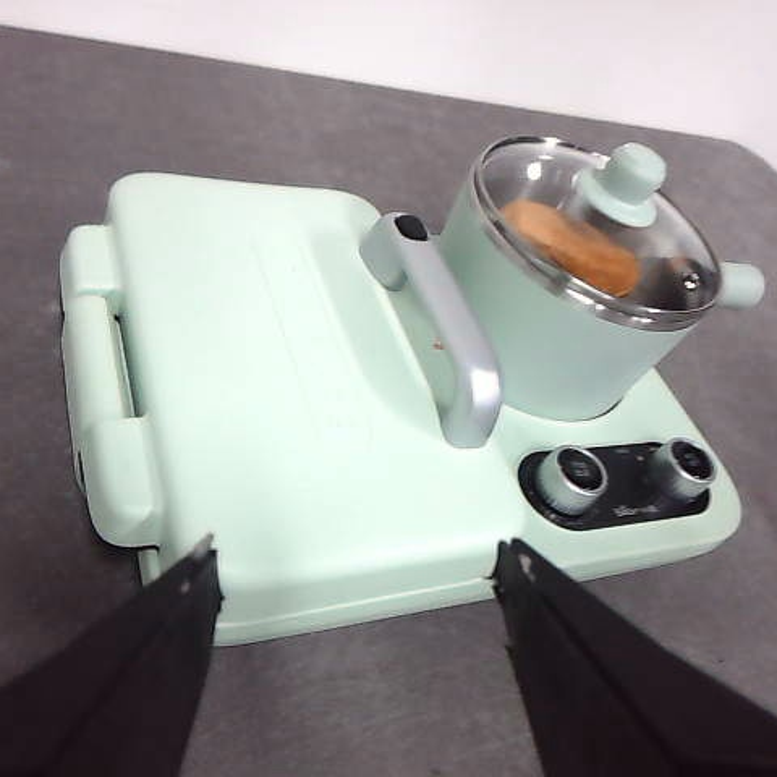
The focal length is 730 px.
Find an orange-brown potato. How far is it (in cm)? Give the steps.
Location: (568, 243)
Edge pixels: (509, 204), (635, 284)
Span in pixels = sqrt((635 - 509)^2 + (284 - 204)^2) = 149 px
True span ≈ 8.4 cm
Distance from the camera = focal length * true span / span in pixels = 730 * 8.4 / 149 = 41.2 cm
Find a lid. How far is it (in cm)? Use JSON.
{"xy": [593, 219], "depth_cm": 40.9}
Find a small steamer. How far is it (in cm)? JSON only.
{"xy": [544, 332], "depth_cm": 39.1}
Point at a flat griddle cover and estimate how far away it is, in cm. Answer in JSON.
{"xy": [271, 373], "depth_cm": 34.2}
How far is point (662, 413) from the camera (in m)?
0.475
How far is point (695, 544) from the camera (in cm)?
41.1
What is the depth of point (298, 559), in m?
0.286
